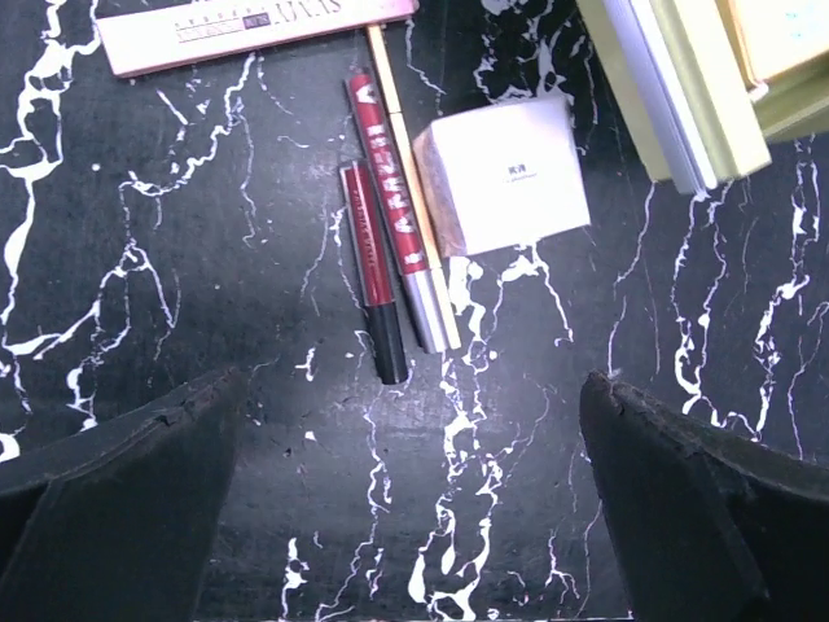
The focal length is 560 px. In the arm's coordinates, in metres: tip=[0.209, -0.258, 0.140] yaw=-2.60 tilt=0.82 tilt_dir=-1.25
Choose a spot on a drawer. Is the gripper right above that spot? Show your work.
Drawer: at (702, 123)
Where the gripper would land: (355, 332)
Error right in the image ~ 0.079 m
Error up in the image ~ 0.070 m
Image right, in the arm's axes = (cos(yaw), sin(yaw)) = (cos(-2.60), sin(-2.60)) = (-0.857, -0.516)
Image up, in the arm's axes = (-sin(yaw), cos(yaw)) = (0.516, -0.857)
Move = error right * image right + error up * image up = 0.079 * (-0.857, -0.516) + 0.070 * (0.516, -0.857) = (-0.032, -0.101) m
New position = tip + move = (0.209, -0.258) + (-0.032, -0.101) = (0.177, -0.359) m
Distance to move = sqrt((-0.032)**2 + (-0.101)**2) = 0.106 m
Lined up (within 0.02 m)? 0.106 >= 0.02, so no
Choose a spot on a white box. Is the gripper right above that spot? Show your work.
White box: at (500, 175)
Where the gripper would land: (355, 332)
Error right in the image ~ 0.052 m
Error up in the image ~ 0.068 m
Image right, in the arm's axes = (cos(yaw), sin(yaw)) = (cos(-2.60), sin(-2.60)) = (-0.857, -0.516)
Image up, in the arm's axes = (-sin(yaw), cos(yaw)) = (0.516, -0.857)
Move = error right * image right + error up * image up = 0.052 * (-0.857, -0.516) + 0.068 * (0.516, -0.857) = (-0.009, -0.085) m
New position = tip + move = (0.209, -0.258) + (-0.009, -0.085) = (0.200, -0.343) m
Distance to move = sqrt((-0.009)**2 + (-0.085)**2) = 0.085 m
Lined up (within 0.02 m)? 0.085 >= 0.02, so no
